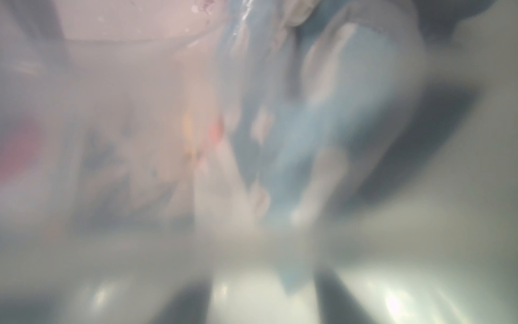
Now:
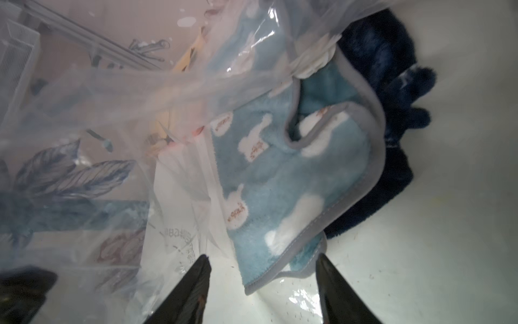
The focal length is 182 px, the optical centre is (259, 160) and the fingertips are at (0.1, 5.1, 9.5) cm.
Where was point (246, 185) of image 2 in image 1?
[262, 170]
